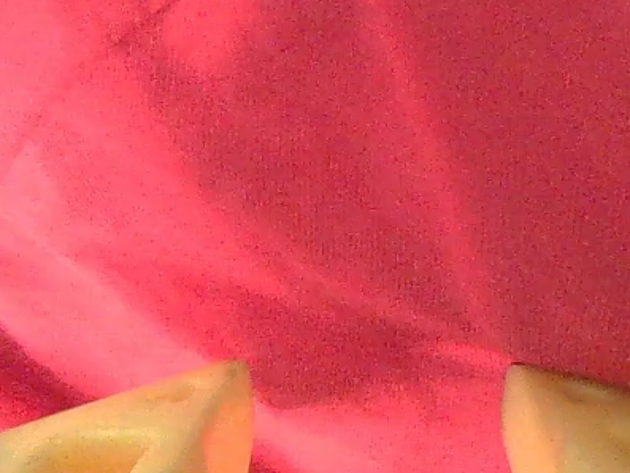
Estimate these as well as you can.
Operator: Is the fingertip distance to the red cloth at column 380, row 86 shorter than 20 millimetres? (Y/N)
Robot: N
